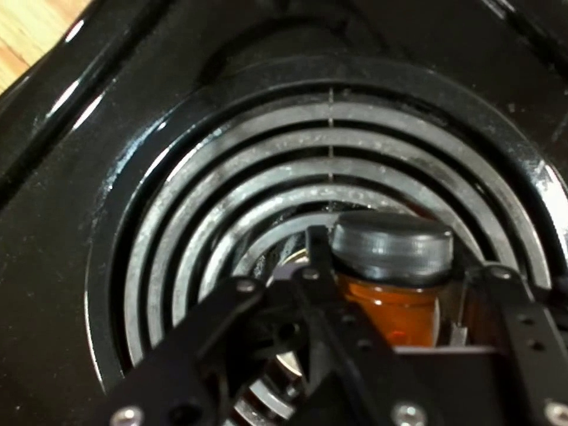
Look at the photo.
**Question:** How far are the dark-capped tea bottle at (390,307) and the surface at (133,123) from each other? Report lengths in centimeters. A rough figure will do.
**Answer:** It's about 14 centimeters.

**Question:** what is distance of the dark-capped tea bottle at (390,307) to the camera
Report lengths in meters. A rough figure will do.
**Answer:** The depth is 0.14 meters.

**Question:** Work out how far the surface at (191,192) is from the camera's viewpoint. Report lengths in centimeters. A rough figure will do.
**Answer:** 20 centimeters or so.

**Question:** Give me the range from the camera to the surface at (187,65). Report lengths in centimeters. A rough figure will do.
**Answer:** I'd say 20 centimeters.

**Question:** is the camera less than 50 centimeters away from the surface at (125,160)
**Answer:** Yes

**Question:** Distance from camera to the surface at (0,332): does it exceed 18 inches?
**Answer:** No

